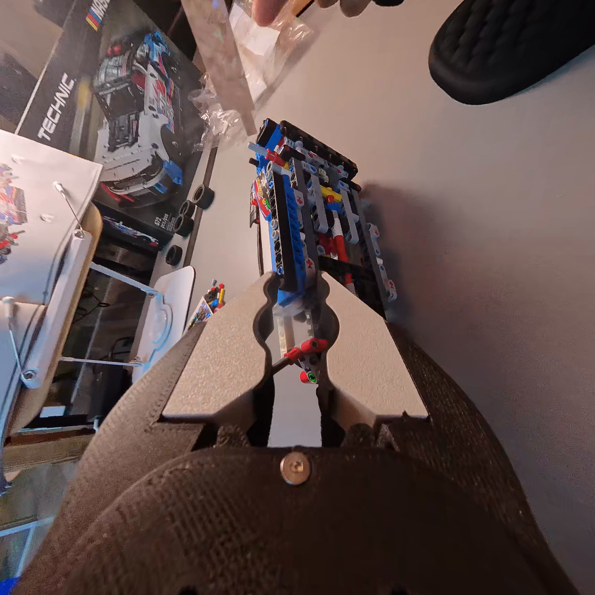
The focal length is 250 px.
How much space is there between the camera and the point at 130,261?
2.519 metres

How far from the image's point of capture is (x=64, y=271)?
1.089 feet

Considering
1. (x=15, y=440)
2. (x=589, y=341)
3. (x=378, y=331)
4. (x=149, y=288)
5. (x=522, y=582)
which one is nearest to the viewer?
(x=522, y=582)

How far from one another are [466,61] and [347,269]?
0.220 meters

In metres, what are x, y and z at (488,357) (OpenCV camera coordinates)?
(0.129, 0.040, 0.168)

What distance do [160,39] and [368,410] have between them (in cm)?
76.4

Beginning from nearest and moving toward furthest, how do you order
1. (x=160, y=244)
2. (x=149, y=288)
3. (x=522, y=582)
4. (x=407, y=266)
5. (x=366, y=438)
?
(x=522, y=582)
(x=366, y=438)
(x=407, y=266)
(x=149, y=288)
(x=160, y=244)

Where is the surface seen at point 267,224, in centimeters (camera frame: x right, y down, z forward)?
(-2.1, -5.2, 17.7)

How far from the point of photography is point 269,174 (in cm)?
16.8

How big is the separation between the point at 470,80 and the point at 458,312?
0.199 meters

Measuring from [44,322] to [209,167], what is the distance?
414mm

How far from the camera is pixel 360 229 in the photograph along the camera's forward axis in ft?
0.660

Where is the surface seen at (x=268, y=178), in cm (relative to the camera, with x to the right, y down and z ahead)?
(-2.0, -8.1, 17.0)

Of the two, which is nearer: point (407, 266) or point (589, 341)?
point (589, 341)

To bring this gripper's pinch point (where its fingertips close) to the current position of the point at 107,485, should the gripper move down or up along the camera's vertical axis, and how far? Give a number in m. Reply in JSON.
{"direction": "down", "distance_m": 0.053}

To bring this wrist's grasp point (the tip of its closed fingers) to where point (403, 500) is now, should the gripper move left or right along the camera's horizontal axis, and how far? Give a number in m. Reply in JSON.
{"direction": "right", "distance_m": 0.019}

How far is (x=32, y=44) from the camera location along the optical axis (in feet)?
1.387

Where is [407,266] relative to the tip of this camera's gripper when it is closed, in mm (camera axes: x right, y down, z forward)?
(96, -13, 67)

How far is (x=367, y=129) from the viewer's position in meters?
0.292

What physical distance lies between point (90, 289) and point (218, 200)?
3304mm

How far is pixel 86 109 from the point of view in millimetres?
436

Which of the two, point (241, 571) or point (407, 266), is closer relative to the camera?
point (241, 571)

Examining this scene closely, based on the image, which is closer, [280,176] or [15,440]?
[280,176]

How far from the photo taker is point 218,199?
0.478 m

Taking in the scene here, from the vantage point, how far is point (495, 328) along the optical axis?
0.559 feet

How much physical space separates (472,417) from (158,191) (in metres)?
0.639

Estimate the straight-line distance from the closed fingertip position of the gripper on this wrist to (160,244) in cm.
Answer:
54.4
